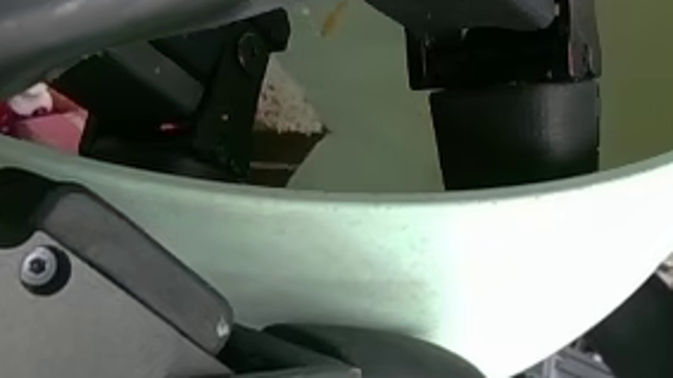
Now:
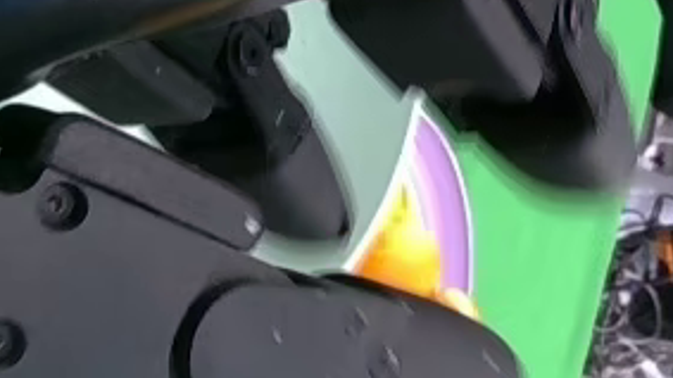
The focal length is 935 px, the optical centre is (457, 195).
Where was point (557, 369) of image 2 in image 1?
out of view
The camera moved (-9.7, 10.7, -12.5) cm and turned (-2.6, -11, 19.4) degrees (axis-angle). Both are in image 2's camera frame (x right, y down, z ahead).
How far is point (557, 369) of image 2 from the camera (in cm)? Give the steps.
Same point in image 1: out of view, so can't triangulate
Depth ≈ 75.0 cm
